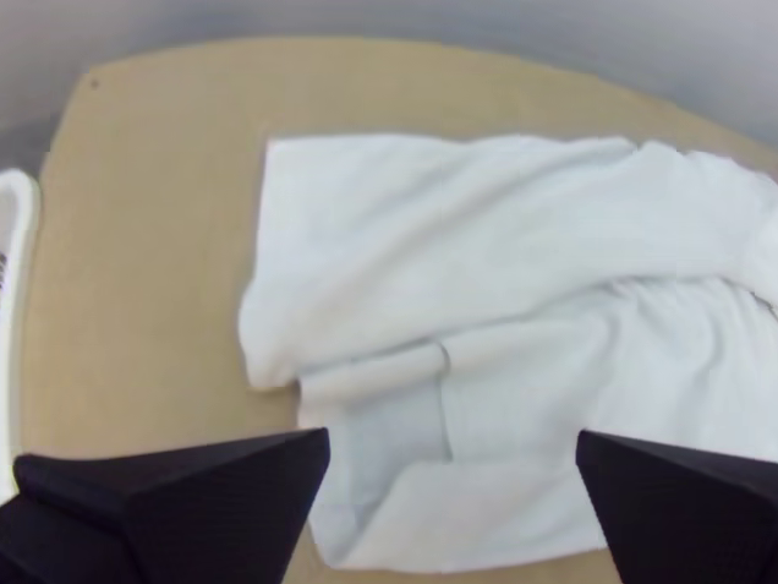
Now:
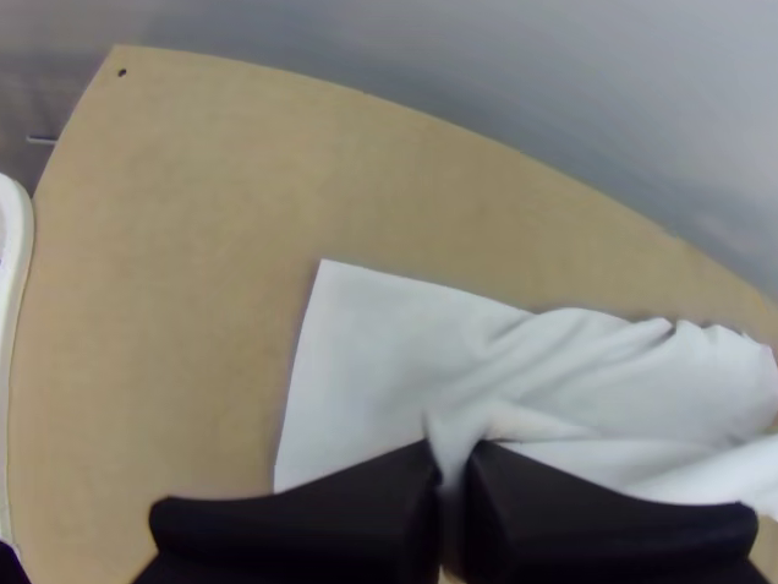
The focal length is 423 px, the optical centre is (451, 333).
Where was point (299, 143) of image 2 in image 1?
[242, 78]
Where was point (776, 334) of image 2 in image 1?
[773, 168]
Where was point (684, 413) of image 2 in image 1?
[683, 217]
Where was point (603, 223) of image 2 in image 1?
[537, 78]
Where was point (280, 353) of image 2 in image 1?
[247, 217]
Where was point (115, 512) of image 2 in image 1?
[110, 400]
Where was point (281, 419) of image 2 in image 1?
[254, 270]
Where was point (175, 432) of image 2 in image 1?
[161, 306]
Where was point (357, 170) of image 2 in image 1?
[293, 82]
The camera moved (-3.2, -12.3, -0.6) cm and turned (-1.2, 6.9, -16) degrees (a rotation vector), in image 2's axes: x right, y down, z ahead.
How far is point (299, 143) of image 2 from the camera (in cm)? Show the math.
Match in image 1: (242, 78)
Lens distortion: too large to triangulate
Depth: about 23.8 cm
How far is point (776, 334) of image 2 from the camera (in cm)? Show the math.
Match in image 1: (773, 168)
Lens distortion: too large to triangulate
Depth: about 53.4 cm
